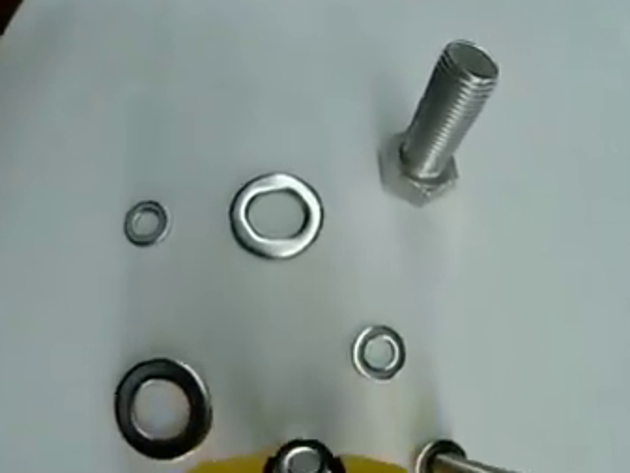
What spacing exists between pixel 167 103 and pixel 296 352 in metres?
0.126

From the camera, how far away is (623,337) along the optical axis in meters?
0.142

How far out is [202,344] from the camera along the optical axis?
12.9 centimetres

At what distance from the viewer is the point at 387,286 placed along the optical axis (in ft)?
0.467

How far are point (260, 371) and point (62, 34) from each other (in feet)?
0.787

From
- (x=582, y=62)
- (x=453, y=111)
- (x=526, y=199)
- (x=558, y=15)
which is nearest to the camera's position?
(x=453, y=111)

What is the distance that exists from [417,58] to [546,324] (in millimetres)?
145

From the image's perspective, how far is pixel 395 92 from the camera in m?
0.181

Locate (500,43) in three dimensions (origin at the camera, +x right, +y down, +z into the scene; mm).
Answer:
(117, -124, 211)

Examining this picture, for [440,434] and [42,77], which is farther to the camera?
[42,77]

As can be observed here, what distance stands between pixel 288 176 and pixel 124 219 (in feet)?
0.223

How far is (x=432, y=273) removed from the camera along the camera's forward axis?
14.6cm

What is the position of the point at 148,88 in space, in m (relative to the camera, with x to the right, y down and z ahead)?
(-0.080, -0.075, 0.174)

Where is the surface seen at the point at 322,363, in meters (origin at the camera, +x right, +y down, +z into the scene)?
(0.003, 0.043, 0.130)

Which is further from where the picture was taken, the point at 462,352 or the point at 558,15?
the point at 558,15

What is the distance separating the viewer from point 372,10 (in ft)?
0.687

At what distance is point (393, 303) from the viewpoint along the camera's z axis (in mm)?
140

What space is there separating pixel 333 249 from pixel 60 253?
110mm

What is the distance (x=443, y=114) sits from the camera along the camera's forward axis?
0.387 ft

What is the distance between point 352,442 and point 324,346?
0.034 metres

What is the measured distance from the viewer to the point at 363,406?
0.409 ft

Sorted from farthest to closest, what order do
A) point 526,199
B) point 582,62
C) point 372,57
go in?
point 582,62 > point 372,57 > point 526,199
